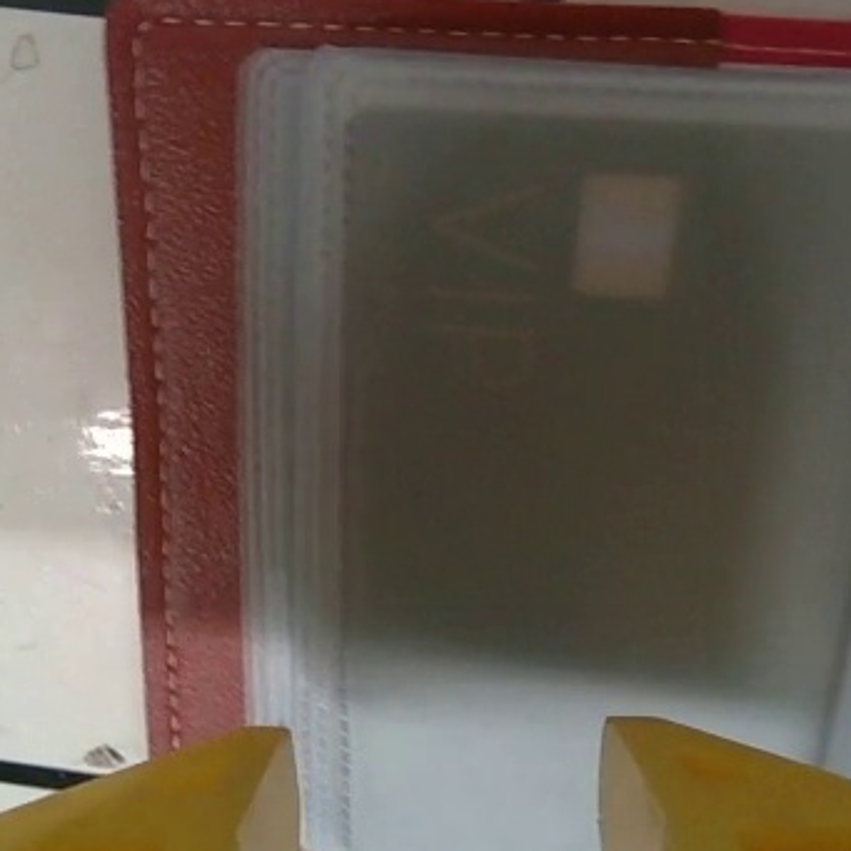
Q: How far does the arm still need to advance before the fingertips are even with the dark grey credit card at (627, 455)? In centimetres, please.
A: 2.0
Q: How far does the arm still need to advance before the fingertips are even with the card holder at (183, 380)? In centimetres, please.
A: 2.8
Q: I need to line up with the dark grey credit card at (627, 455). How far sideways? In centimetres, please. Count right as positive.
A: 1.8
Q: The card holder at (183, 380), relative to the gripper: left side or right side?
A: left
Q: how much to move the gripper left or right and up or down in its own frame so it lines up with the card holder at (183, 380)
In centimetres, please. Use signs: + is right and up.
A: -2.8, 2.9
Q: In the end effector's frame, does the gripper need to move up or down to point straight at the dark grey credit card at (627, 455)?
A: up
